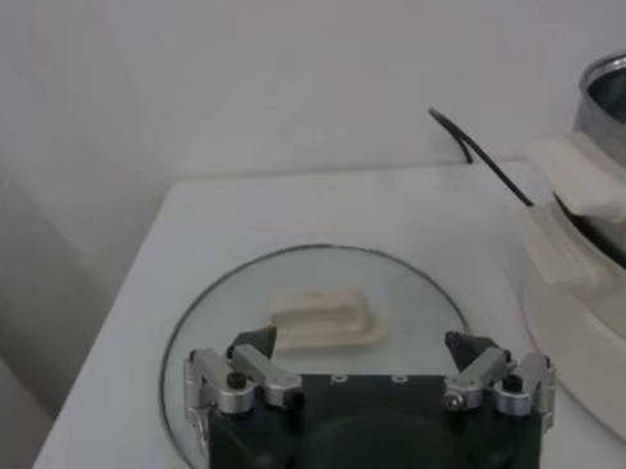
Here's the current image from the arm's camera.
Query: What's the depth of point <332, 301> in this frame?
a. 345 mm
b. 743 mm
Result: a.
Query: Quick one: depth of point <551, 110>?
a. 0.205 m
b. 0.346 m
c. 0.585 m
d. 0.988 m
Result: c.
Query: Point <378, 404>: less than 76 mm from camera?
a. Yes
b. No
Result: b.
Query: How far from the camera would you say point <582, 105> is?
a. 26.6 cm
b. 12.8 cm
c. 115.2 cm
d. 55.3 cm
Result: a.
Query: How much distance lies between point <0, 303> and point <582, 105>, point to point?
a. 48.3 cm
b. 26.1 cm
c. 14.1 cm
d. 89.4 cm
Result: d.
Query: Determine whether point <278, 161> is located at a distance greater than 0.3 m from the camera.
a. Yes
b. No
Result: a.
